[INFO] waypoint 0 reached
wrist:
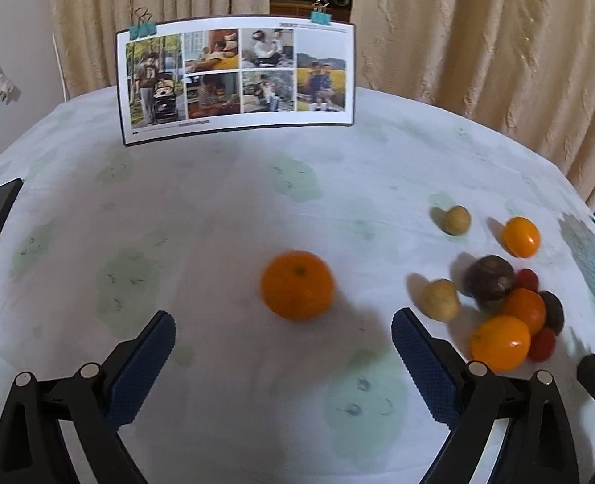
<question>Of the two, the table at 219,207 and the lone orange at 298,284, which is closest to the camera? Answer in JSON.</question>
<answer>{"estimate": "lone orange"}</answer>
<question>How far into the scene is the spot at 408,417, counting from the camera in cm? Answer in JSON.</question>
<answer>{"estimate_cm": 11.5}</answer>
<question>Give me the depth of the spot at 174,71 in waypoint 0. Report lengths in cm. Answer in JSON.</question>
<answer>{"estimate_cm": 23.8}</answer>
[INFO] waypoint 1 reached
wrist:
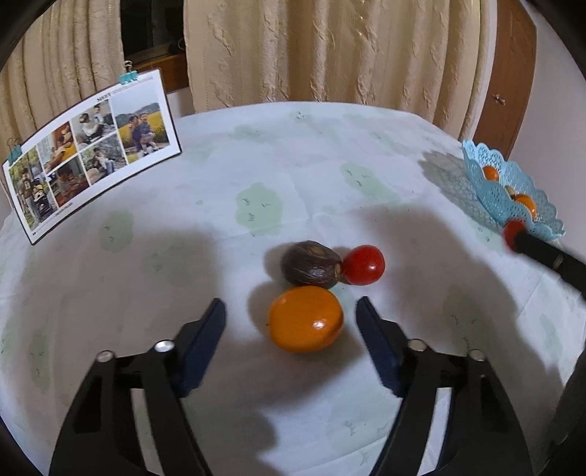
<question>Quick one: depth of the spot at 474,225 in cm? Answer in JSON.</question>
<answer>{"estimate_cm": 19.7}</answer>
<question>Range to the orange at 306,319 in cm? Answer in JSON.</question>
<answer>{"estimate_cm": 10.5}</answer>
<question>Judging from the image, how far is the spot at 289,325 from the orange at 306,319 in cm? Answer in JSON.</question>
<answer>{"estimate_cm": 0.9}</answer>
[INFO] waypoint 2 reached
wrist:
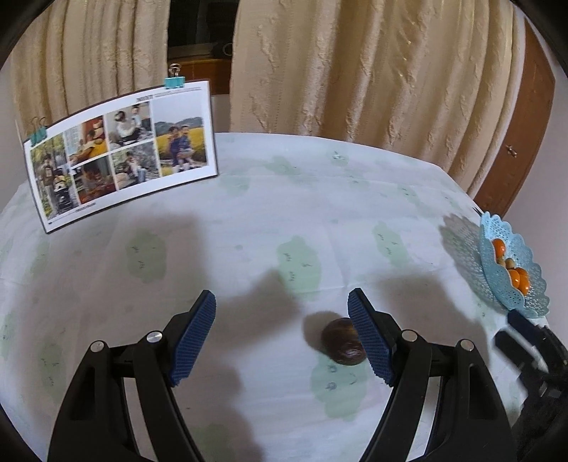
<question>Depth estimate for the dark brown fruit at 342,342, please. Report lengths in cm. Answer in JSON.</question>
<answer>{"estimate_cm": 13.1}</answer>
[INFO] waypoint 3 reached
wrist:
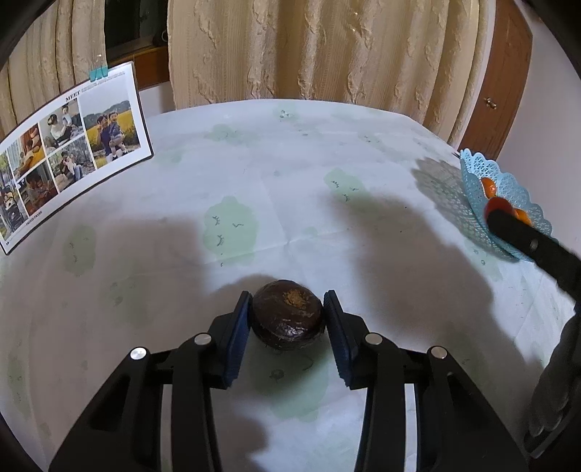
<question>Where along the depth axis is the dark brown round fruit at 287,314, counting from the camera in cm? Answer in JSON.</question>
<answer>{"estimate_cm": 10.1}</answer>
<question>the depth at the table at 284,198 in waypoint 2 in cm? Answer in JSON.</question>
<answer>{"estimate_cm": 27.6}</answer>
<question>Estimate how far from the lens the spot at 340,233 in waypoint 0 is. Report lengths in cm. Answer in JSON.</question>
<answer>{"estimate_cm": 20.1}</answer>
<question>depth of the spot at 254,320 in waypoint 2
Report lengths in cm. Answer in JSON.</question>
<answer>{"estimate_cm": 16.3}</answer>
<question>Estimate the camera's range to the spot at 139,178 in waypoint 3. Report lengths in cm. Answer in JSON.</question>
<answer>{"estimate_cm": 21.0}</answer>
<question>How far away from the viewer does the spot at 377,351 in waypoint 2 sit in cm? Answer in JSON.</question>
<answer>{"estimate_cm": 7.4}</answer>
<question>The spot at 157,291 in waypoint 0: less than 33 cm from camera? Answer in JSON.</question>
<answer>{"estimate": true}</answer>
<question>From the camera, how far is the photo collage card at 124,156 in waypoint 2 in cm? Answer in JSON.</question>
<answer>{"estimate_cm": 21.2}</answer>
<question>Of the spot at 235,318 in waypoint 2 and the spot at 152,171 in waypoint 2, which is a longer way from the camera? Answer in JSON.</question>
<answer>{"estimate": "spot at 152,171 in waypoint 2"}</answer>
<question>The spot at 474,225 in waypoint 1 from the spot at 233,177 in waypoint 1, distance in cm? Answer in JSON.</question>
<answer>{"estimate_cm": 28.4}</answer>
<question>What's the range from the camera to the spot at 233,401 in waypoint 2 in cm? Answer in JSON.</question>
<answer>{"estimate_cm": 11.4}</answer>
